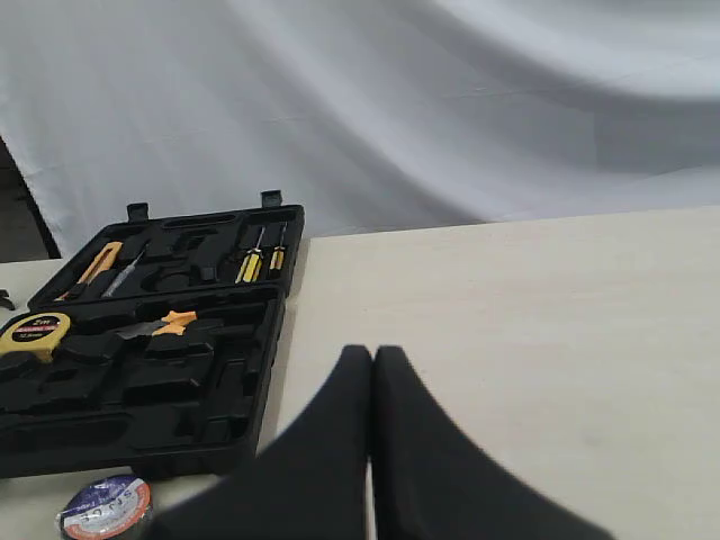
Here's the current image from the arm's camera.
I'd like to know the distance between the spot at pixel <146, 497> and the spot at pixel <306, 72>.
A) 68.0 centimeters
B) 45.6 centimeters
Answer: A)
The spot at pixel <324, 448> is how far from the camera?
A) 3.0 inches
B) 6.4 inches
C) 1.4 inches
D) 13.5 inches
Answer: A)
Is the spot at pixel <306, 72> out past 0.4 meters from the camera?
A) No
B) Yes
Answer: B)
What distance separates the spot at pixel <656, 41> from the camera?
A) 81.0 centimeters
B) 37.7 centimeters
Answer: A)
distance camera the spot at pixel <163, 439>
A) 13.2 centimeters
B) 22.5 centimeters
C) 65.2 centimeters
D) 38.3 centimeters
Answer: D)
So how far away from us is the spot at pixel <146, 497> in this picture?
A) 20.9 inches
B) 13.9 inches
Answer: B)
